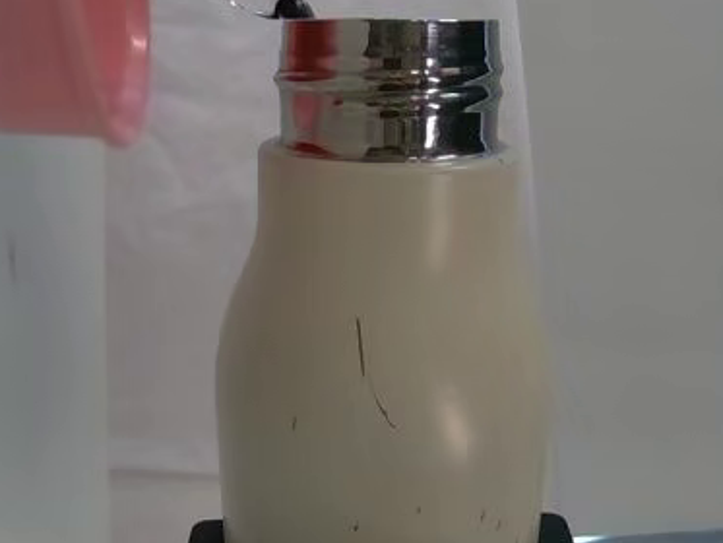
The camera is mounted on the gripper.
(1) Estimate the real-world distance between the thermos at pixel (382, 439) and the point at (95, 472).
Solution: My estimate is 339 mm.
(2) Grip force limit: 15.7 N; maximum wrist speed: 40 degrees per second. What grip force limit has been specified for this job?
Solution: 15.7 N
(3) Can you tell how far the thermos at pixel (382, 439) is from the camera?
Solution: That's 129 mm.
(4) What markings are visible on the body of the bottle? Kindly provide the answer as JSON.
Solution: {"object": "bottle body", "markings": "thin dark scratch-like lines and a few small dark flecks", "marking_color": "dark"}
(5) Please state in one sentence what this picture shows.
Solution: The picture shows a close view of an open cream-coloured bottle with a shiny metal threaded neck, with part of a pink object at the upper left.
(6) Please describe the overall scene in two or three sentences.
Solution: A cream bottle without a lid stands upright in the centre, its reflective metal neck exposed. Part of a smooth pink object appears at the upper left, above a pale whitish surface. The background is plain and light grey to white, and dark tips are visible on either side of the bottle at the bottom edge.
